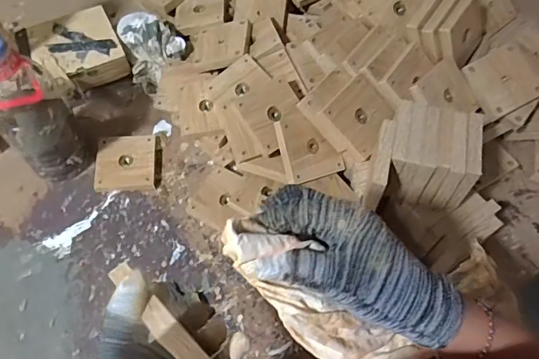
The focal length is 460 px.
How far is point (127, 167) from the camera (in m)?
0.654
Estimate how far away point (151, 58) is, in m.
0.681
